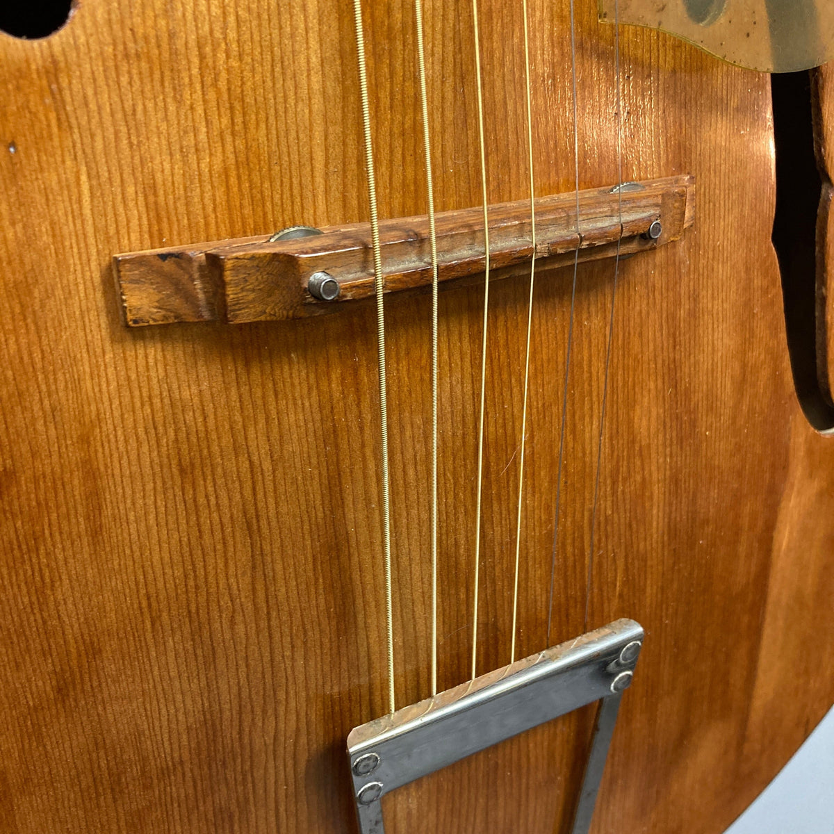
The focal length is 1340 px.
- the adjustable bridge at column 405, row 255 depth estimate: 13 inches
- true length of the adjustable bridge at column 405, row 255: 6 inches
